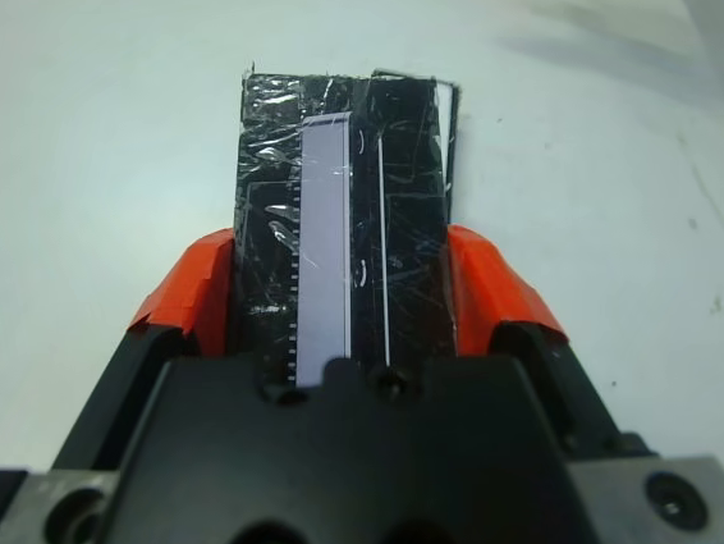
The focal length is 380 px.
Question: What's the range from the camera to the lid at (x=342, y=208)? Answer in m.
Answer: 0.111

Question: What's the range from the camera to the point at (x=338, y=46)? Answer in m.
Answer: 0.268

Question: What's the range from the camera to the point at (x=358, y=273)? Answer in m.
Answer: 0.106

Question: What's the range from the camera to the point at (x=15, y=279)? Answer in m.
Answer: 0.160

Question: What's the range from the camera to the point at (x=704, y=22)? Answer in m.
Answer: 0.334

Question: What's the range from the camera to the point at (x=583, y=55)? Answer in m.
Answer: 0.287

